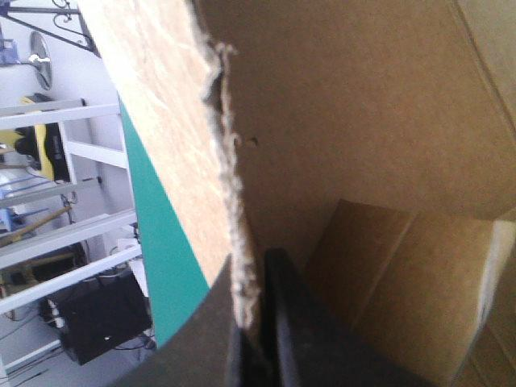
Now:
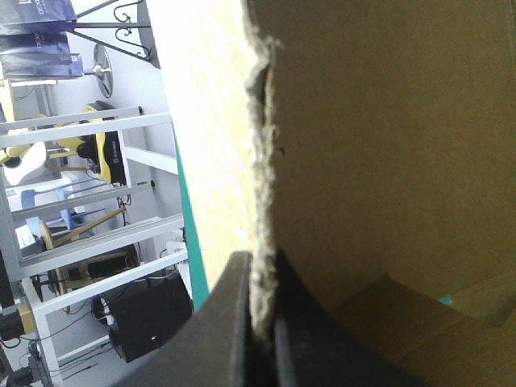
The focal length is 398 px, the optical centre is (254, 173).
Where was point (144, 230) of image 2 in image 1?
[92, 228]
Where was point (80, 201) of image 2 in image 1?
[20, 200]
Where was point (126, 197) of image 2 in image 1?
[70, 194]
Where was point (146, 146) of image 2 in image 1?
[91, 139]
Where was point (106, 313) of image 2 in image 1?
[55, 315]
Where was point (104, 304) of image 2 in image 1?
[52, 306]
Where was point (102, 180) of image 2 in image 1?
[44, 177]
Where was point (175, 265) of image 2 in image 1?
[126, 262]
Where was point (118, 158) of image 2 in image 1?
[61, 153]
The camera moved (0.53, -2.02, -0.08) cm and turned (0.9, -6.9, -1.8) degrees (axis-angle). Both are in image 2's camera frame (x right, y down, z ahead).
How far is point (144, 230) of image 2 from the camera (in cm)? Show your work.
Match in image 1: (92, 228)
Lens distortion: small
Corrected for the turn = (92, 228) rotated by (-0.9, 6.9, 1.8) degrees = (144, 228)
Parallax in y = 228 - 230 = -2 px, too small to triangulate
Depth by eye: about 211.7 cm
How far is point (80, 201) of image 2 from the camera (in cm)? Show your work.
Match in image 1: (20, 200)
Lens distortion: small
Corrected for the turn = (20, 200) rotated by (-0.9, 6.9, 1.8) degrees = (80, 198)
Parallax in y = 198 - 201 = -3 px, too small to triangulate
Depth by eye: about 332.5 cm
